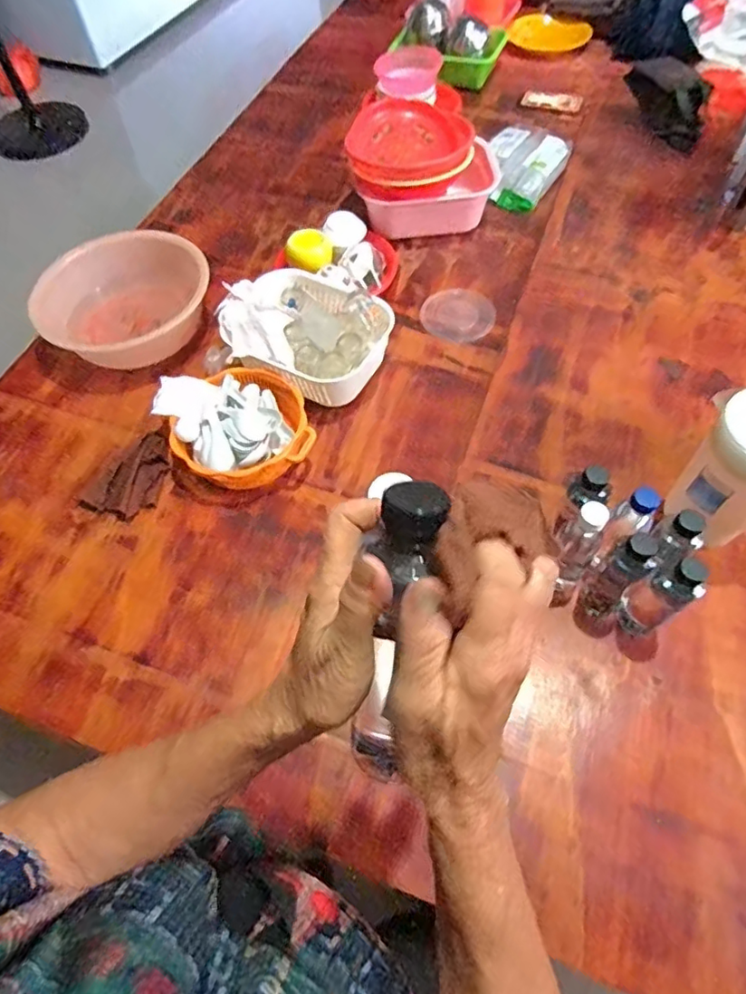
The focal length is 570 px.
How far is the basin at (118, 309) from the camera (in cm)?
112.6
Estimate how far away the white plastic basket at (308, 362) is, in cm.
103.4
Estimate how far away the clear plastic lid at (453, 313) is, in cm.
113.8
